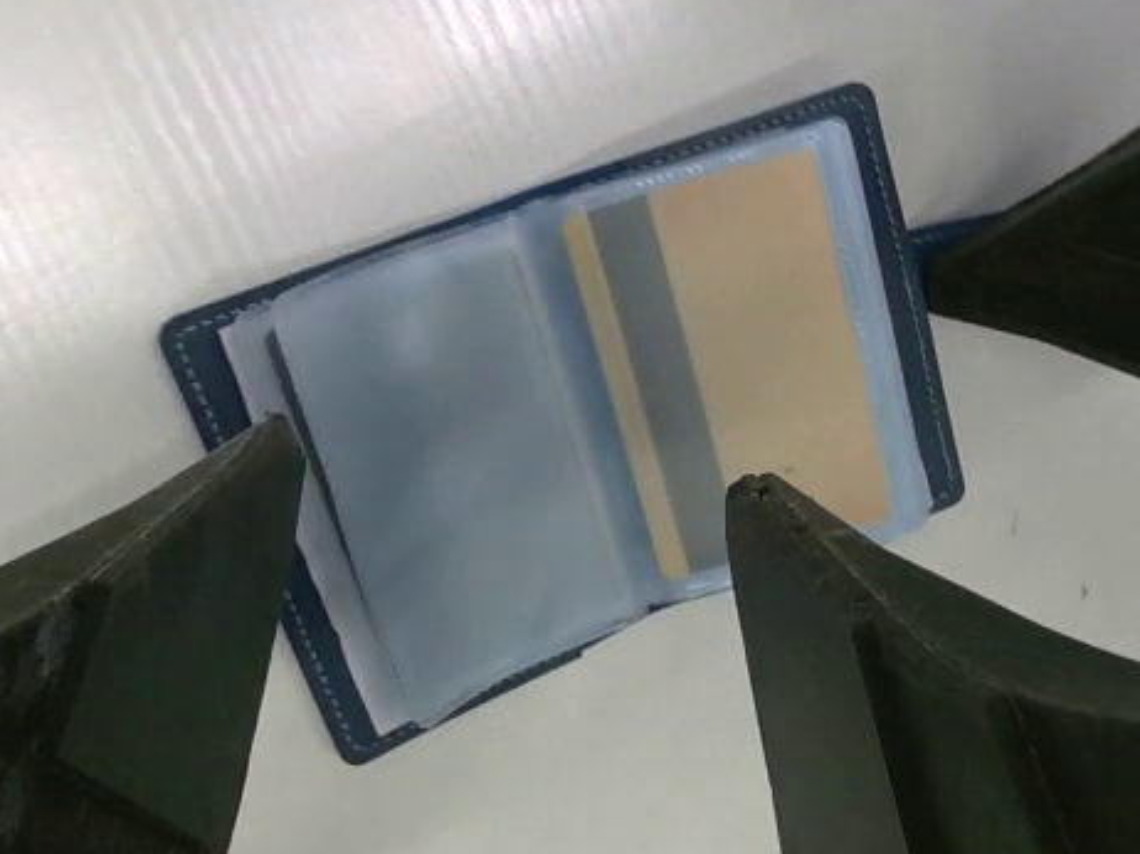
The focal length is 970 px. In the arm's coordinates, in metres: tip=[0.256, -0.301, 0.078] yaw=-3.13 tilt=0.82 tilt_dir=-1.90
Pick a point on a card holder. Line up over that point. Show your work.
Card holder: pixel (529, 388)
Where the gripper would land: (435, 439)
Gap right in the picture ≈ 0.020 m
Gap up in the picture ≈ 0.010 m
Picture right, in the arm's axes = (cos(yaw), sin(yaw)) = (cos(-3.13), sin(-3.13)) = (-1.000, -0.012)
Picture up, in the arm's axes = (-sin(yaw), cos(yaw)) = (0.012, -1.000)
Move = gap right × picture right + gap up × picture up = 0.020 × (-1.000, -0.012) + 0.010 × (0.012, -1.000) = (-0.020, -0.010) m
Target = tip + move = (0.256, -0.301) + (-0.020, -0.010) = (0.236, -0.311) m
Length of the move = √((-0.020)² + (-0.010)²) = 0.022 m
Lined up already (within 0.02 m)? 0.022 ≥ 0.02, so no
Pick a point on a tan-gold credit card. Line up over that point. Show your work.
Tan-gold credit card: pixel (709, 277)
Where the gripper would land: (435, 439)
Gap right in the picture ≈ 0.057 m
Gap up in the picture ≈ 0.033 m
Picture right, in the arm's axes = (cos(yaw), sin(yaw)) = (cos(-3.13), sin(-3.13)) = (-1.000, -0.012)
Picture up, in the arm's axes = (-sin(yaw), cos(yaw)) = (0.012, -1.000)
Move = gap right × picture right + gap up × picture up = 0.057 × (-1.000, -0.012) + 0.033 × (0.012, -1.000) = (-0.057, -0.034) m
Target = tip + move = (0.256, -0.301) + (-0.057, -0.034) = (0.199, -0.335) m
Length of the move = √((-0.057)² + (-0.034)²) = 0.066 m
Lined up already (within 0.02 m)? 0.066 ≥ 0.02, so no
